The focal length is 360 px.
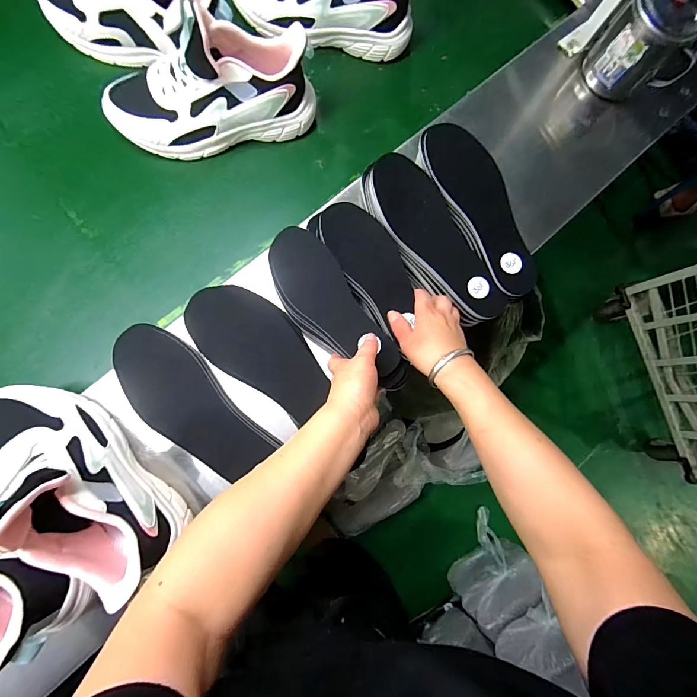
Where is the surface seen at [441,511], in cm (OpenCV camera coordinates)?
(32.2, 56.0, 122.4)

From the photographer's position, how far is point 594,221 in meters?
1.466

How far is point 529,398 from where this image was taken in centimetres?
145.1

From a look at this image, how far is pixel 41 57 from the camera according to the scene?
50.0 centimetres

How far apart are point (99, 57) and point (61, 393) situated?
18.44 inches

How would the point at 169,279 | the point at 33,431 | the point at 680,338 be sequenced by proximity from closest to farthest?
the point at 33,431, the point at 169,279, the point at 680,338

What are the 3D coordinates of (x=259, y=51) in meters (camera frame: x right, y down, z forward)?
(-0.109, -0.367, 0.439)

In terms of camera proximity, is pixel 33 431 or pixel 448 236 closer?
pixel 33 431

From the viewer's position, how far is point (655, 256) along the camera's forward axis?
5.102 feet

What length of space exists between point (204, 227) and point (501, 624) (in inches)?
44.94

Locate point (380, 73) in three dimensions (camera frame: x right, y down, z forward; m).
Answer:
(0.050, -0.425, 0.548)

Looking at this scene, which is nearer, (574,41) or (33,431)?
(33,431)

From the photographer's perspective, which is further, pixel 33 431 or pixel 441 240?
pixel 441 240

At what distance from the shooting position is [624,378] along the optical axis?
56.34 inches

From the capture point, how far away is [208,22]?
1.327ft

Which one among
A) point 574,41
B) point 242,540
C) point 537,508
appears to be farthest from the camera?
point 574,41

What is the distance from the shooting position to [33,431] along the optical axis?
0.362 metres

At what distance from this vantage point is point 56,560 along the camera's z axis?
0.320 m

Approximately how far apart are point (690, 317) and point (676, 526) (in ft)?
2.742

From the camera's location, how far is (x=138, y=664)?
18.8 centimetres

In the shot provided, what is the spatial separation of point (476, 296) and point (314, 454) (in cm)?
28.9

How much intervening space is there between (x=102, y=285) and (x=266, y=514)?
1.322 feet

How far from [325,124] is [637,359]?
1.462m
